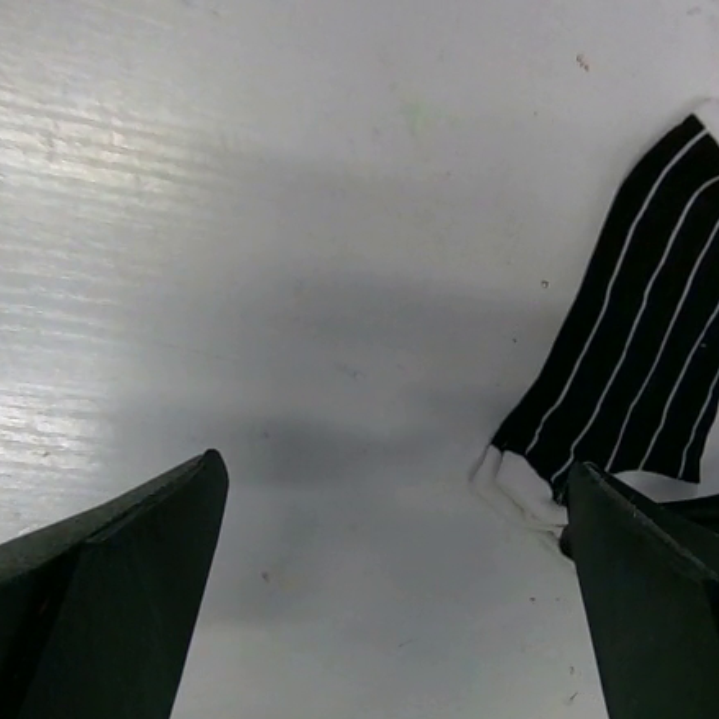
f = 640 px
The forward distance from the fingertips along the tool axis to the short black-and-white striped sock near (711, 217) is 12.9 cm.
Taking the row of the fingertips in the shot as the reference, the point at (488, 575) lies below it.
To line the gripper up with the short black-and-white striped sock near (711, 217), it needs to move 11.6 cm to the right.
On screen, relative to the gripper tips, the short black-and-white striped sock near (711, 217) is higher.
